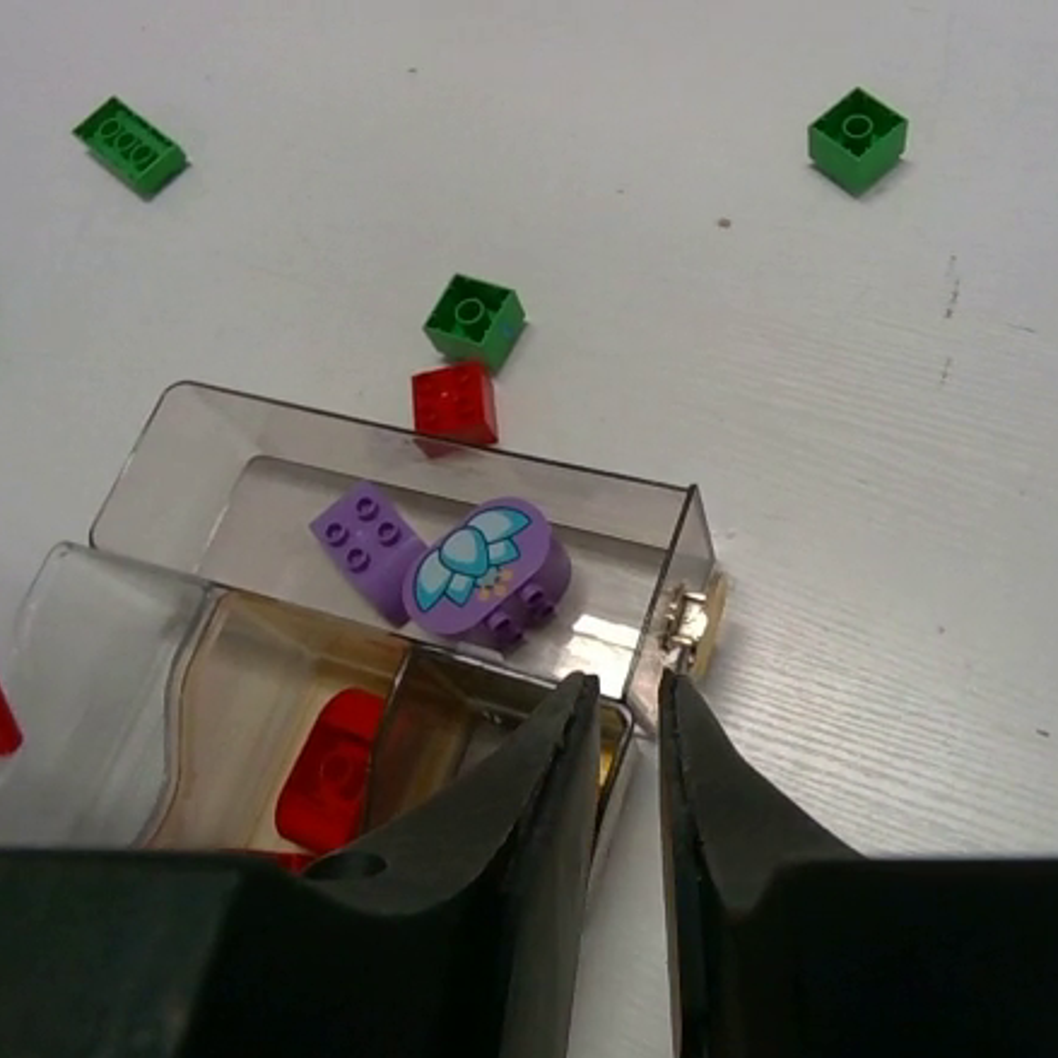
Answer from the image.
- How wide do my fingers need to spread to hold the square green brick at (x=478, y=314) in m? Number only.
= 0.039
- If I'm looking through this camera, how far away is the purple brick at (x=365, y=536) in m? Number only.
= 0.385
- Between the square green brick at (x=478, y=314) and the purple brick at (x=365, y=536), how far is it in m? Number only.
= 0.117
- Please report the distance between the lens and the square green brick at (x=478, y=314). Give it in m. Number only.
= 0.427
